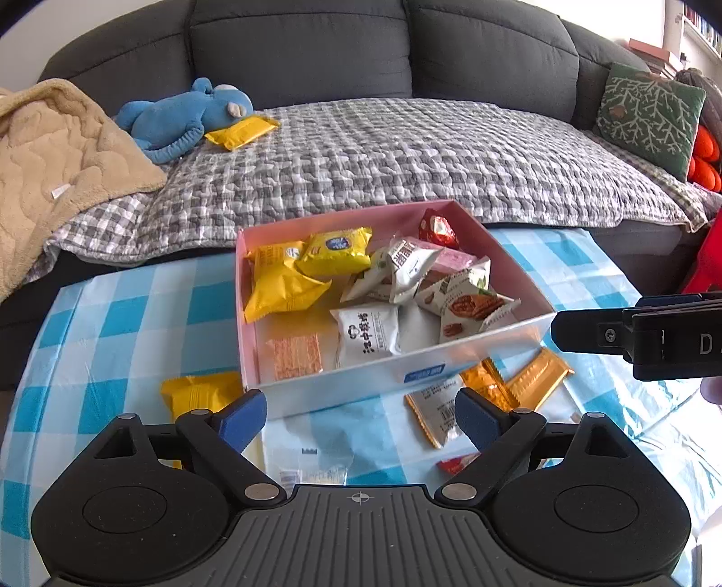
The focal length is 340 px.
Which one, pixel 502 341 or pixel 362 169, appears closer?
pixel 502 341

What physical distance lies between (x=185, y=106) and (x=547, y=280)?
2.240 feet

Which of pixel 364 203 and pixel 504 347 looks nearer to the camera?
pixel 504 347

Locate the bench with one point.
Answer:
(113, 331)

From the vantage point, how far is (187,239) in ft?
1.161

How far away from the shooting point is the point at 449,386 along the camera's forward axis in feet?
0.787

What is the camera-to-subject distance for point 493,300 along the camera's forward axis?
9.91 inches

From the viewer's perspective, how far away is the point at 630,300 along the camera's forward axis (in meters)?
0.330

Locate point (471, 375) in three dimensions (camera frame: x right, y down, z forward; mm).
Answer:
(83, 48, 244)

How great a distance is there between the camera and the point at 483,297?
25.3 centimetres

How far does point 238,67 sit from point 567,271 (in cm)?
81.0

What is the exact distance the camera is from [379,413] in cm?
23.8

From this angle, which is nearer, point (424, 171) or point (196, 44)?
point (424, 171)

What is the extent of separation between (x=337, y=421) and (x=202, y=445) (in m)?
0.167

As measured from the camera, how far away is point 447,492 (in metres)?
0.060

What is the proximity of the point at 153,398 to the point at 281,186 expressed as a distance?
0.282m

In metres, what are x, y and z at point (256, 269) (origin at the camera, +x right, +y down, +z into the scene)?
(-0.095, -0.039, 0.293)

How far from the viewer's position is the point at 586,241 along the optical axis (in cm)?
41.1
